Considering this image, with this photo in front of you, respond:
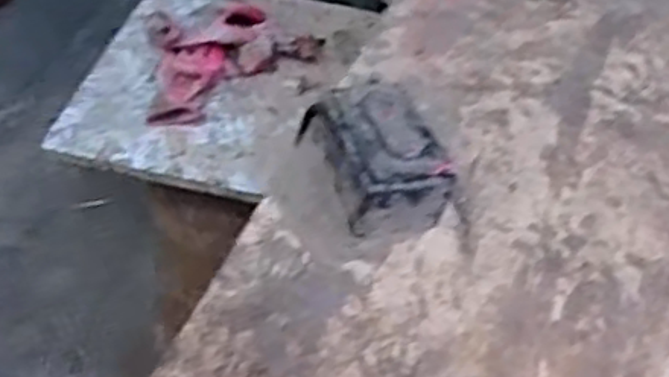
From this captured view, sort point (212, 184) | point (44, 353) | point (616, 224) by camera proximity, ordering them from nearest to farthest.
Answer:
point (616, 224) < point (212, 184) < point (44, 353)

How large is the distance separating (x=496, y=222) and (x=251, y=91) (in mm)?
638

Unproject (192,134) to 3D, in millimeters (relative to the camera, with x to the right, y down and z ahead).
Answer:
(-196, -74, 1173)

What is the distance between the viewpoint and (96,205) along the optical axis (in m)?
1.682

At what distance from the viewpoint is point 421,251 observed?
0.646 meters

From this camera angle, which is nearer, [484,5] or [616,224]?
[616,224]

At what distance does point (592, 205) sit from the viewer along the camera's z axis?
0.697 m

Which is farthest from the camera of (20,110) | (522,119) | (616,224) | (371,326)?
(20,110)

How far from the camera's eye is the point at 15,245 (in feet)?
5.283

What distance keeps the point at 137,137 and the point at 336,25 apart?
1.238 ft

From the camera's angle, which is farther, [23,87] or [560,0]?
[23,87]

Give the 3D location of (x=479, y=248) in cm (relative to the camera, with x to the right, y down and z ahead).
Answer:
(11.1, 4.6, 65.4)

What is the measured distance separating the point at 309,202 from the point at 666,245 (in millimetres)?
283

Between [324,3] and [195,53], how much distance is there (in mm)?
264

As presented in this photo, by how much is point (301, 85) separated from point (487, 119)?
1.703 feet

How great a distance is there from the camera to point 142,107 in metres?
1.202

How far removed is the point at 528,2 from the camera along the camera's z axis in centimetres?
87.3

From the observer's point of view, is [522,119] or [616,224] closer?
[616,224]

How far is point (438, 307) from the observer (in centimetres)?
61.6

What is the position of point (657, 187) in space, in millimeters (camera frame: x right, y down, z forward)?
(269, 0, 717)

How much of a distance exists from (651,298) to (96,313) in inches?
45.07

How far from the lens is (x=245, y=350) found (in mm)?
573

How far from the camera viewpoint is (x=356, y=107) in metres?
0.650
